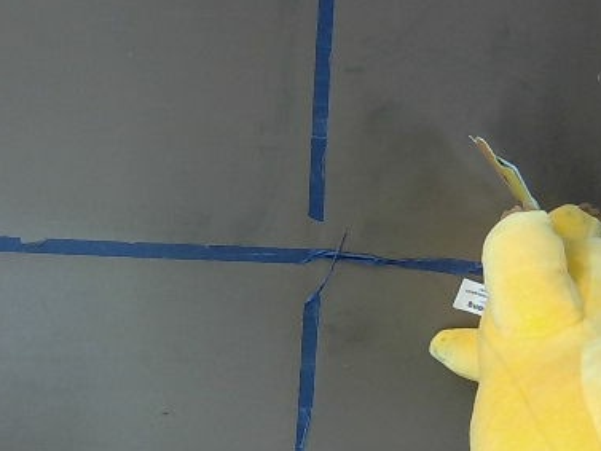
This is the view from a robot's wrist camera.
Depth to the spot at pixel column 47, row 54, please.
18.1 in

Let me know the depth of the spot at pixel column 62, row 72.
18.1 in

How far from the camera would you say the spot at pixel column 546, row 322 is?
13.2 in

Tell me the distance from the viewpoint to the spot at pixel column 384, row 402.
19.1 in

